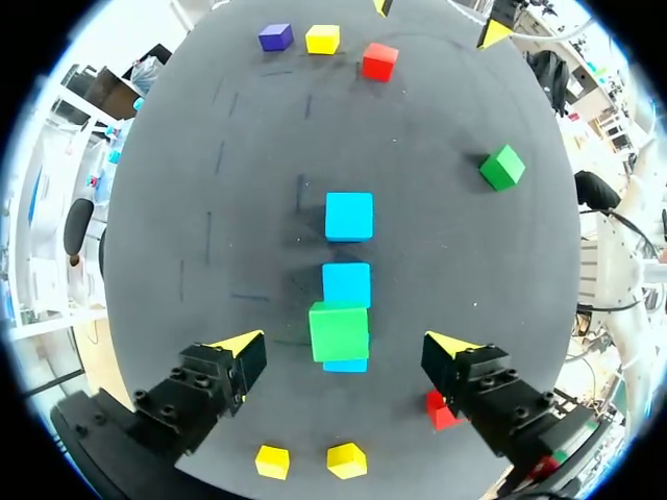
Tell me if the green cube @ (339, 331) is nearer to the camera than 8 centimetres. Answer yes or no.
No.
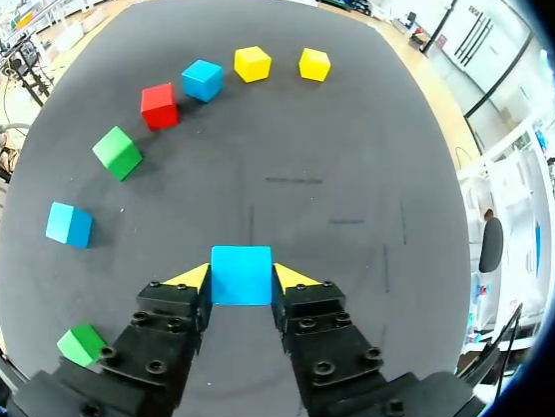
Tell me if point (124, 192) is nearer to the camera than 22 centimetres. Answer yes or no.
Yes.
